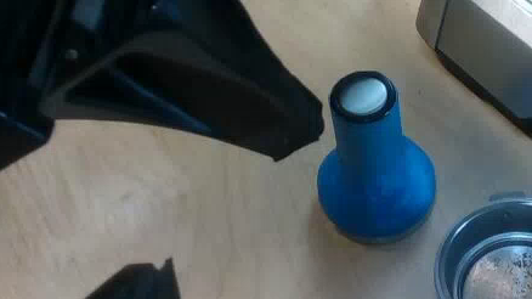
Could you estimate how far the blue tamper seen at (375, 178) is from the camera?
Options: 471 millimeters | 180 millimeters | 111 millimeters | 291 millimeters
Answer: 291 millimeters
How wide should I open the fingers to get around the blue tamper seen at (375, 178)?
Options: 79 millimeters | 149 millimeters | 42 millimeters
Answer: 42 millimeters
